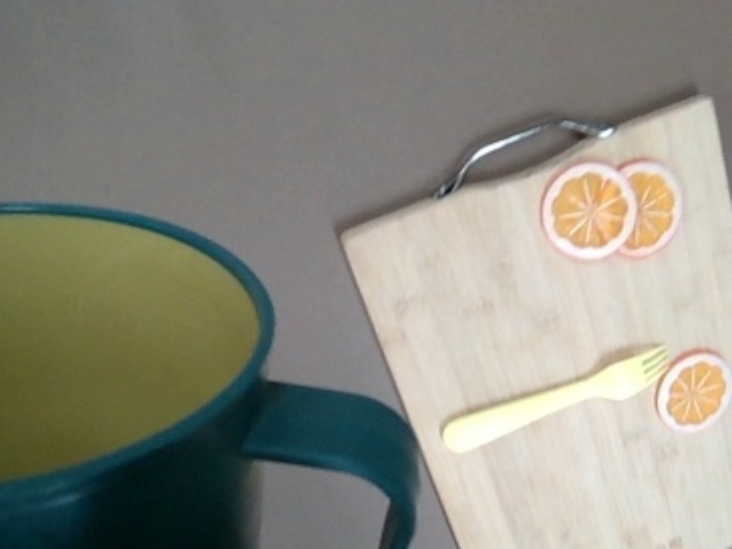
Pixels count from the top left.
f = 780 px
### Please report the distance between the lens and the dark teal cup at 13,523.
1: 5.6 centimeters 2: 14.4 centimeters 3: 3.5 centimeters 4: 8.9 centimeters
4

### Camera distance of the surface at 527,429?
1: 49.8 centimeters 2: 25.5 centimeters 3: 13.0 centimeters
1

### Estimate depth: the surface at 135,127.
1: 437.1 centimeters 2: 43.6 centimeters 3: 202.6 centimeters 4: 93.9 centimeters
2

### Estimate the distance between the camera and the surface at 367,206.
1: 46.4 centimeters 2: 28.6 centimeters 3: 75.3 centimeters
1

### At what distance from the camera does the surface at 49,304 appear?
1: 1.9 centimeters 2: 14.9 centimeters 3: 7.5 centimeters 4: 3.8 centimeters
2

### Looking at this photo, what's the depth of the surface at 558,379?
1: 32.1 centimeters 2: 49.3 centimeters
2

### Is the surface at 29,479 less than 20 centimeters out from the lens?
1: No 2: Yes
2

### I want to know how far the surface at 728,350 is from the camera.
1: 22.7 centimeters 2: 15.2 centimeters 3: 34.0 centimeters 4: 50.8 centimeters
4

